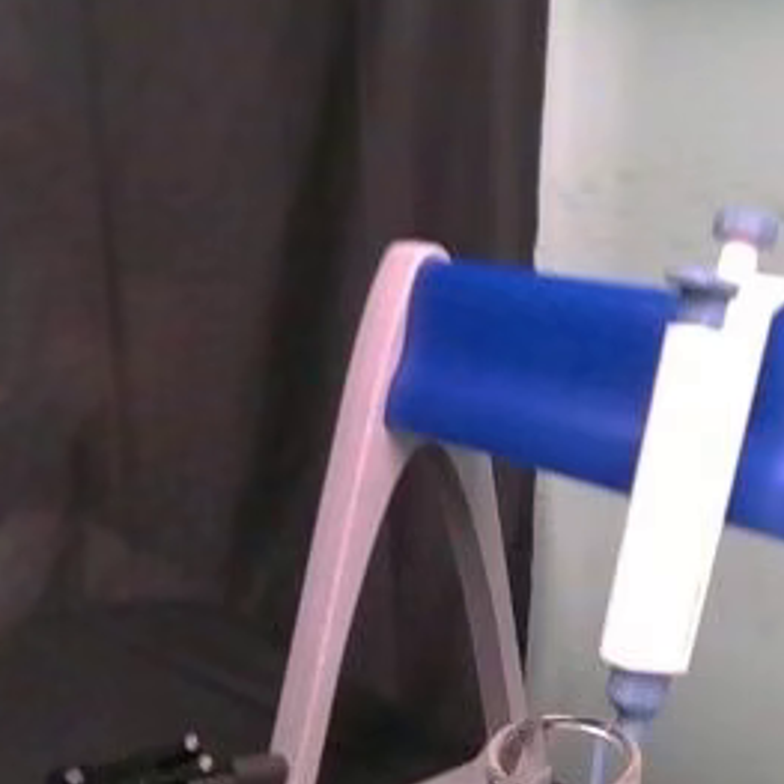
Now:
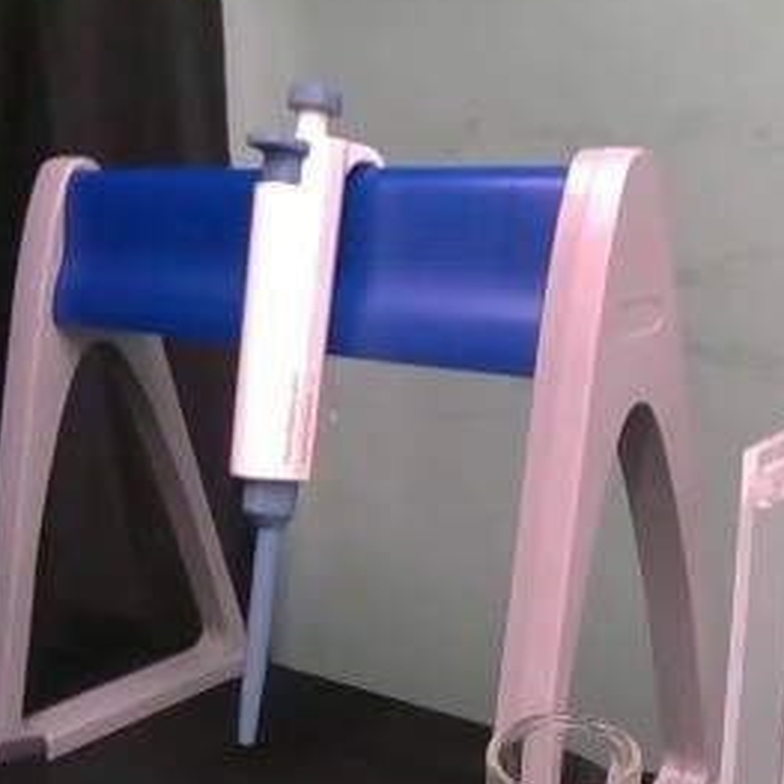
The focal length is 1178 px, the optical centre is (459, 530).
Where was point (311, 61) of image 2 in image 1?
[642, 106]
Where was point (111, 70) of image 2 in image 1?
[428, 107]
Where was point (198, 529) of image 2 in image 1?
[498, 630]
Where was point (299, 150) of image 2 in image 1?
[725, 292]
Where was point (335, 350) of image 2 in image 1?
[733, 519]
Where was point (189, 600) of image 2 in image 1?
[442, 658]
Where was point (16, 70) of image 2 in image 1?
[333, 105]
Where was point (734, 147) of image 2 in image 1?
out of view
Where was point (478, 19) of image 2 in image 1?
out of view
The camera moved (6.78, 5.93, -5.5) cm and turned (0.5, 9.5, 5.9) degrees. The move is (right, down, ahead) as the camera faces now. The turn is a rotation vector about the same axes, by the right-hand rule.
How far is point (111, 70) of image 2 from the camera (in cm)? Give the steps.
Same point in image 1: (428, 107)
Lens distortion: small
Corrected for the turn = (428, 107) rotated by (-0.5, -9.5, -5.9) degrees = (187, 125)
Parallax in x = 187 − 111 = 76 px
Pixels from centre = 187 − 459 = -272 px
Depth = (focal length × move right − pixels from centre × move ahead) ÷ parallax = (1178 × 6.78 − (-272) × (-5.5)) ÷ 76 = (7986.84 − 1496) ÷ 76 = 6490.84 ÷ 76 = 85.4 cm
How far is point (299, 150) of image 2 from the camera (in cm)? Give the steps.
Same point in image 1: (725, 292)
Lens distortion: small
Corrected for the turn = (725, 292) rotated by (-0.5, -9.5, -5.9) degrees = (501, 292)
Parallax in x = 501 − 299 = 202 px
Pixels from centre = 501 − 459 = 42 px
Depth = (focal length × move right − pixels from centre × move ahead) ÷ parallax = (1178 × 6.78 − 42 × (-5.5)) ÷ 202 = (7986.84 − (-231)) ÷ 202 = 8217.84 ÷ 202 = 40.7 cm
